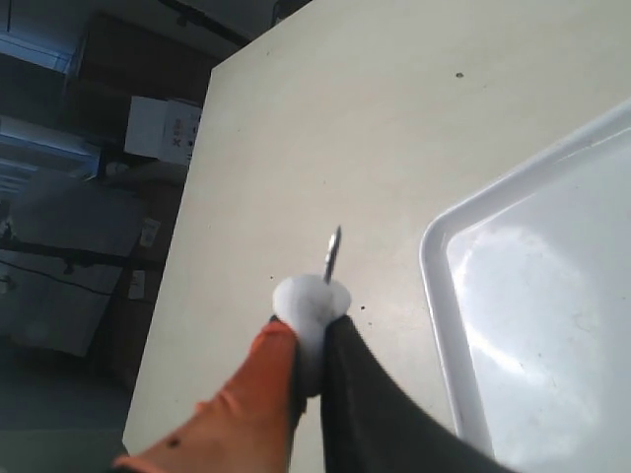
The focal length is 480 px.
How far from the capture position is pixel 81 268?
178.6cm

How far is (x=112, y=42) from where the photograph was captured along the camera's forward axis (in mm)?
1689

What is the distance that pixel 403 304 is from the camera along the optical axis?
376mm

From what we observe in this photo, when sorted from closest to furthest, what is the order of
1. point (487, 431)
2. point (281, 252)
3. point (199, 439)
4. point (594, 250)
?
point (199, 439) < point (594, 250) < point (487, 431) < point (281, 252)

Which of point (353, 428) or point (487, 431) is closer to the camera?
point (353, 428)

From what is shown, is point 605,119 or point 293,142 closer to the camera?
point 605,119

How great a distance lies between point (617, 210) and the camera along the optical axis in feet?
0.860

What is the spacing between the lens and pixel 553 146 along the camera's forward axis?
11.49 inches

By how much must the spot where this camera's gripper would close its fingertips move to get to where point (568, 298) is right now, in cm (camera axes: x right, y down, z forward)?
(14.2, 1.4, 15.3)

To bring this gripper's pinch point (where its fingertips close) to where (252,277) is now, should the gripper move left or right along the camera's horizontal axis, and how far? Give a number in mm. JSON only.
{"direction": "left", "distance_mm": 75}

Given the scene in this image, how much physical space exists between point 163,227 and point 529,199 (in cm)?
171.5

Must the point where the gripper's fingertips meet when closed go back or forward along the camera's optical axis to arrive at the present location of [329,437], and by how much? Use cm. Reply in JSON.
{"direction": "back", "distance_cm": 3.5}

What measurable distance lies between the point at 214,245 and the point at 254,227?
127 millimetres

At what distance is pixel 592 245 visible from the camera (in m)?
0.269

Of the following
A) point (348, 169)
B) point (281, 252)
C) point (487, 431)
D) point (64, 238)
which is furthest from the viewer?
point (64, 238)

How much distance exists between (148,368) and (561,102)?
77.2 cm

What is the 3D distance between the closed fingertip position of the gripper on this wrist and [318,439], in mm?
341

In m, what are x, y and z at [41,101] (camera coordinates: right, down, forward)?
(-1.174, -0.494, 2.116)

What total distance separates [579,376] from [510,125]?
166 millimetres

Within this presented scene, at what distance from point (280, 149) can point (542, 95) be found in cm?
35.7

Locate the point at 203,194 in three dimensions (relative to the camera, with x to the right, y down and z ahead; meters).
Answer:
(-0.186, -0.035, 0.819)

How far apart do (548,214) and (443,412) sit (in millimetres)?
144

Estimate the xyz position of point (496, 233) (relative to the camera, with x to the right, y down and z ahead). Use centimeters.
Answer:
(12.0, 1.2, 32.1)

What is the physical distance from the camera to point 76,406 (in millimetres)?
1601

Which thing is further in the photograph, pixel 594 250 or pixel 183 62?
pixel 183 62

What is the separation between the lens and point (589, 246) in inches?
10.65

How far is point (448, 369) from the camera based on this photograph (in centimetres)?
32.3
